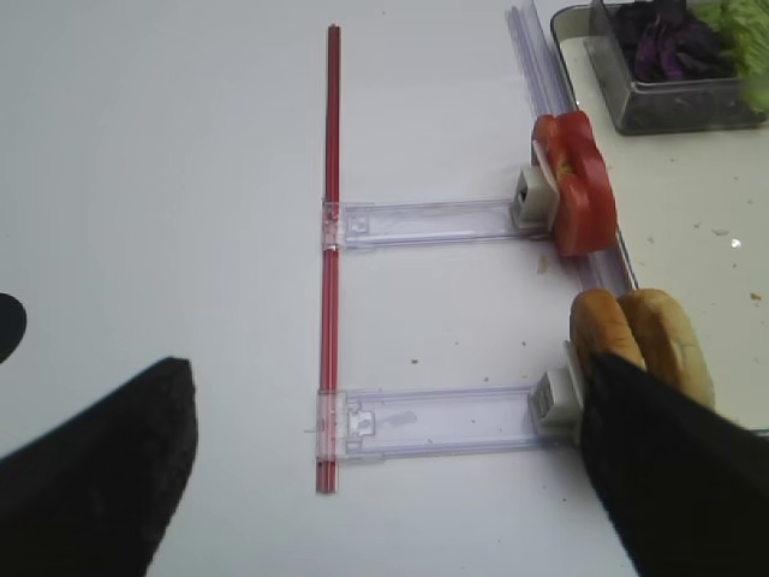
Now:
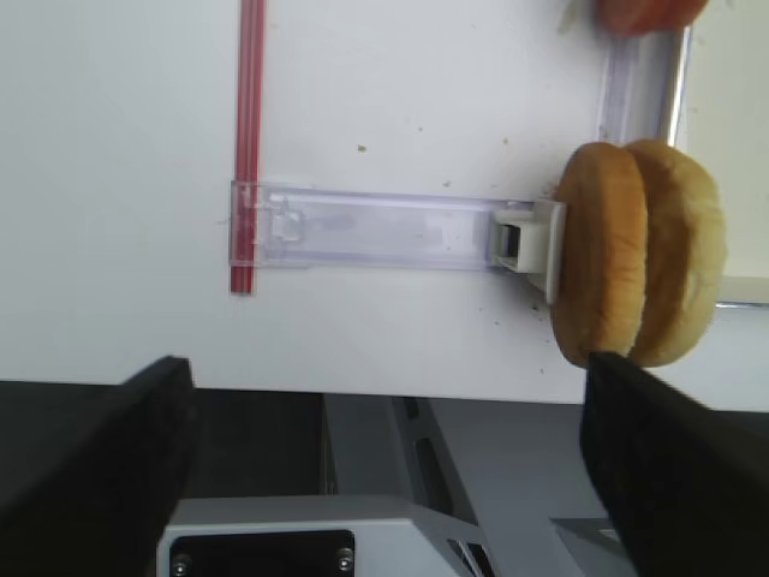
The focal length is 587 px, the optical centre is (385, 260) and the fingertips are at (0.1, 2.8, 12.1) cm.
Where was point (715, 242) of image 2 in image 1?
[679, 315]
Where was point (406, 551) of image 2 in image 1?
out of view
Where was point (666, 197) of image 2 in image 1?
[637, 311]
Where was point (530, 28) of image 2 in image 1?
[519, 272]
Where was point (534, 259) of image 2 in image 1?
[564, 391]
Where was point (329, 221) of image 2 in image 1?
[396, 419]
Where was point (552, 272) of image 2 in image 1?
[581, 401]
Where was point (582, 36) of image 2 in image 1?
[556, 273]
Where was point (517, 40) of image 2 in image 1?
[512, 280]
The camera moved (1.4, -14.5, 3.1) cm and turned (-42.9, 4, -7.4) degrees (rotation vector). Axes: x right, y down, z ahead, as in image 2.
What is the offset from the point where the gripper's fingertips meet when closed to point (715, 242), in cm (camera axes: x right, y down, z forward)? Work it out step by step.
Same point in image 1: (679, 315)
Lens distortion: small
With the camera's turn undone = (679, 315) rotated by (42.9, -4, 7.4) degrees = (707, -133)
Shift in y = -133 - 242 = -375 px
Pixels from centre = -133 - 260 = -393 px
Depth = (focal length · move down - pixels from centre · move ahead) / shift = (587 · (-14.5) - (-393) · 3.1) / (-375) = (-8511.5 - (-1218.3)) / (-375) = -7293.2 / (-375) = 19.4 cm
Right of the camera = (x - centre x) · depth / focal length = (715 - 385) · 19.4 / 587 = 10.9 cm
Down from the camera = (y - centre y) · depth / focal length = (242 - 260) · 19.4 / 587 = -0.6 cm
From the fingertips = (right, down, depth) - fingertips = (10.9, -0.6, 19.4) - (0.1, 2.8, 12.1) = (10.8, -3.4, 7.3) cm
Would closing now pinch that exact spot? no
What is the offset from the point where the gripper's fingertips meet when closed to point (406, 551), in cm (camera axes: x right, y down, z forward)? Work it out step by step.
Same point in image 1: out of view, so can't triangulate
Estimated depth ≈ 28.0 cm
Right of the camera ≈ 1.0 cm
Down from the camera ≈ 13.7 cm
From the fingertips = (right, down, depth) - fingertips = (1.0, 13.7, 28.0) - (0.1, 2.8, 12.1) = (0.9, 10.9, 15.9) cm
Would closing now pinch that exact spot? no
